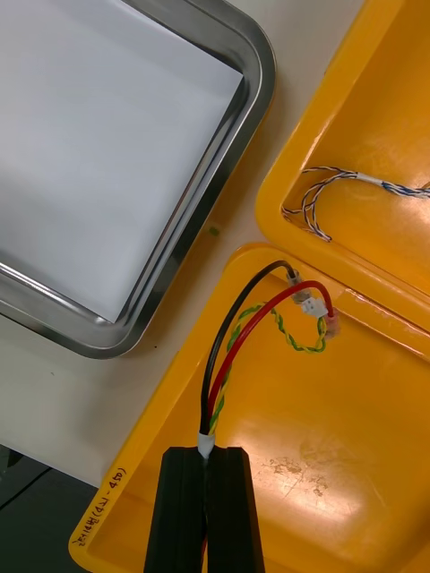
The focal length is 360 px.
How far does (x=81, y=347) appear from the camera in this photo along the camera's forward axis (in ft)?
0.898

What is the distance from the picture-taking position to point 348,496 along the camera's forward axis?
0.337m

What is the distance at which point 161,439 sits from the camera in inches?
12.87

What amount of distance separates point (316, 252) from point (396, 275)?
10.8 centimetres

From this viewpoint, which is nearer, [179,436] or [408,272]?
[408,272]

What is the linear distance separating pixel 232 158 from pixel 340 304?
0.386 ft

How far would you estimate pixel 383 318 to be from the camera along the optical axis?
219 millimetres

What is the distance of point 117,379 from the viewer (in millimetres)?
318

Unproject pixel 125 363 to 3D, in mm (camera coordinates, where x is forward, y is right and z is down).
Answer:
(313, -72, 68)

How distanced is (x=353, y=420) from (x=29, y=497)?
0.742 m

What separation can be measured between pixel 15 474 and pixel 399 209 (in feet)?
2.809

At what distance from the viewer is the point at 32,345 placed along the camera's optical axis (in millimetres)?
314

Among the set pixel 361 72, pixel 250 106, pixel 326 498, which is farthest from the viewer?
pixel 326 498

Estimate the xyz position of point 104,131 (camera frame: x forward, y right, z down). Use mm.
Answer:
(255, -75, -113)

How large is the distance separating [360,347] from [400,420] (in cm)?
8.3

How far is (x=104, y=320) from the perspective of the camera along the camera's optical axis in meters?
0.294

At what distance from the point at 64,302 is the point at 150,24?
0.698ft

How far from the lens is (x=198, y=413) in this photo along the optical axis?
1.041 feet

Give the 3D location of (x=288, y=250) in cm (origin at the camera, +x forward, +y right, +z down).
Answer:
(20.9, 4.8, -2.1)

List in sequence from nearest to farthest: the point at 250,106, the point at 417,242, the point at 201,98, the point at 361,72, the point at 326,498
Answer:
1. the point at 361,72
2. the point at 250,106
3. the point at 201,98
4. the point at 417,242
5. the point at 326,498

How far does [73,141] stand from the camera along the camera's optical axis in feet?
0.848

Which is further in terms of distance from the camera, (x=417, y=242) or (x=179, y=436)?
(x=179, y=436)

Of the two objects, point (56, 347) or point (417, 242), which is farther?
point (56, 347)
